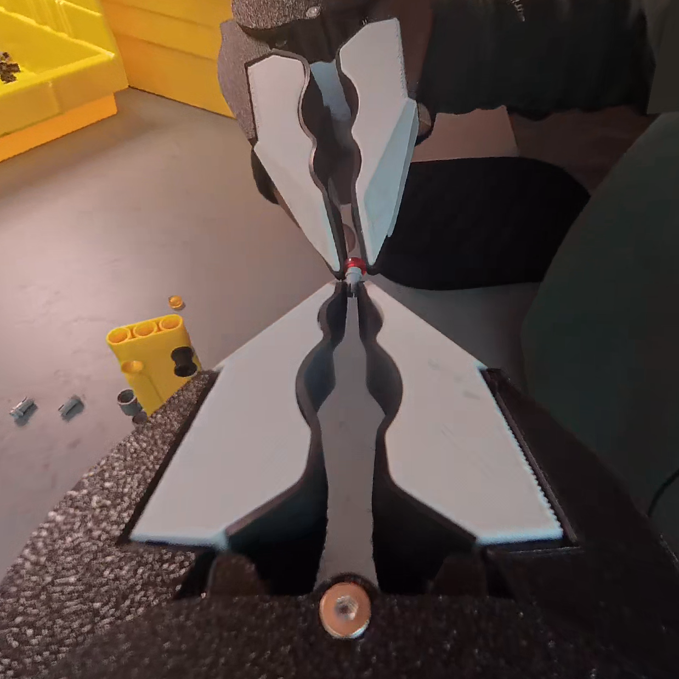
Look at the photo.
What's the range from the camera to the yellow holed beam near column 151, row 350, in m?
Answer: 0.15
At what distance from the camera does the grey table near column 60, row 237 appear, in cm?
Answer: 31
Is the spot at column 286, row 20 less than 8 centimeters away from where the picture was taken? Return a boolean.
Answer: False
